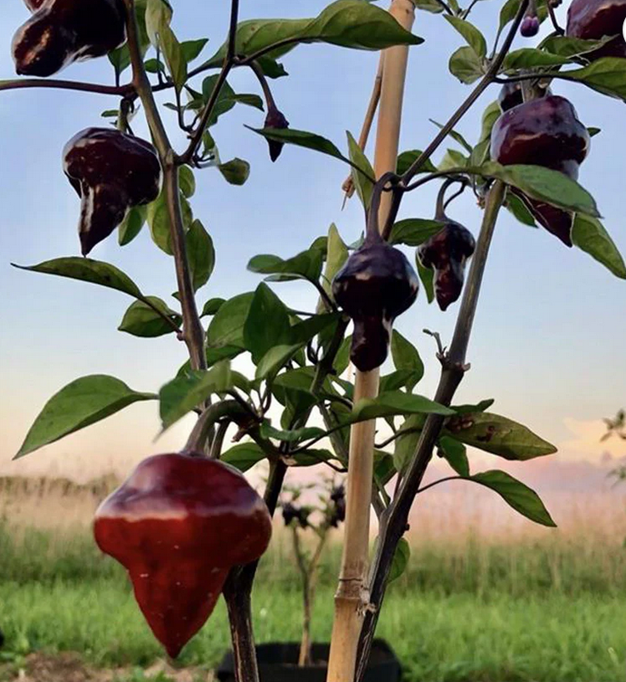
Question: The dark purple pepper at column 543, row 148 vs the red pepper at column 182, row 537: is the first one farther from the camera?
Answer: yep

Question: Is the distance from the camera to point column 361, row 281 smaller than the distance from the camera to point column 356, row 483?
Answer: yep

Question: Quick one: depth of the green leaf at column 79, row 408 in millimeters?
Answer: roughly 376 millimeters

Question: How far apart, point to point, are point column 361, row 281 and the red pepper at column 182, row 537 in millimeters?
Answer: roughly 94 millimeters

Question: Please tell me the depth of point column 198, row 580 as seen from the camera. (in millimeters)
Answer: roughly 360 millimeters

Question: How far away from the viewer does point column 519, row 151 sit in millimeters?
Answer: roughly 431 millimeters

